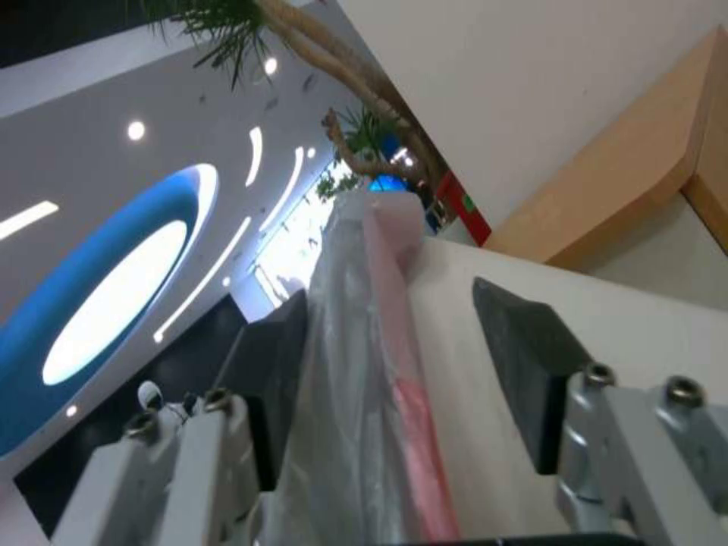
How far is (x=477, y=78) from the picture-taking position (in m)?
0.707

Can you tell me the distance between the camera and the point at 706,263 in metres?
0.290

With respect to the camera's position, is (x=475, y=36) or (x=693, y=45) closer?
(x=693, y=45)

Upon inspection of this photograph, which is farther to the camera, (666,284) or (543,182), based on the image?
(543,182)

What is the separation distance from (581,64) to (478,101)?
0.181 metres

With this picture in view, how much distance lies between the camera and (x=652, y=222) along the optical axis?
299mm

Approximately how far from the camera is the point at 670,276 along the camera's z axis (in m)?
0.310

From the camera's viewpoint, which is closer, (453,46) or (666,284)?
(666,284)

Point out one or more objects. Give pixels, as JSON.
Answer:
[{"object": "trash can", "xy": [349, 394]}]

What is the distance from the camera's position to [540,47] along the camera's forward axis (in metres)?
0.621

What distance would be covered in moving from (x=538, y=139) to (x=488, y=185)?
122 millimetres

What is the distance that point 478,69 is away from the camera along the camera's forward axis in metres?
0.699

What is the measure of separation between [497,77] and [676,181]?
1.520 ft

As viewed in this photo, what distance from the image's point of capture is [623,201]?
31.1cm

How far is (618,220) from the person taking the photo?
311mm

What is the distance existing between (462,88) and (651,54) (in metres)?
0.300

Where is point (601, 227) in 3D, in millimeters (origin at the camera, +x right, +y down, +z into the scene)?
(207, -30, 322)

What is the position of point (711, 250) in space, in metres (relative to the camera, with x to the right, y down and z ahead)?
(0.267, -0.013, 0.283)
